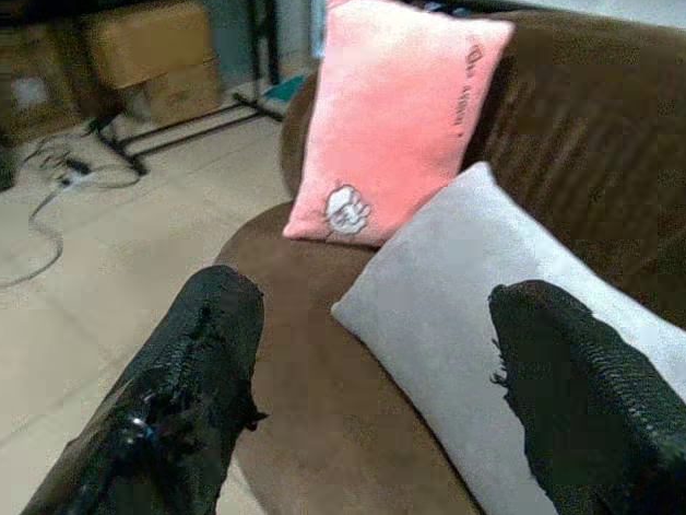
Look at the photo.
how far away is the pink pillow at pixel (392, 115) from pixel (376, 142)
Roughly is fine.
2 inches
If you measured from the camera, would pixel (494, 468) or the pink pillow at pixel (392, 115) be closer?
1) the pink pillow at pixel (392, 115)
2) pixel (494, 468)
2
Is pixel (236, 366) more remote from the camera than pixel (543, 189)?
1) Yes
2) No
2
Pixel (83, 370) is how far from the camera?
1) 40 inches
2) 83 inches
1
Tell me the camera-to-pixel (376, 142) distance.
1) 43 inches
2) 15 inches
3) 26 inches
3
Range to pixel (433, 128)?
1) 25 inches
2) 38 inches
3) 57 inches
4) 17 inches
1
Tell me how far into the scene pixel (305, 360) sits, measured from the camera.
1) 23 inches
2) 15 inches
1
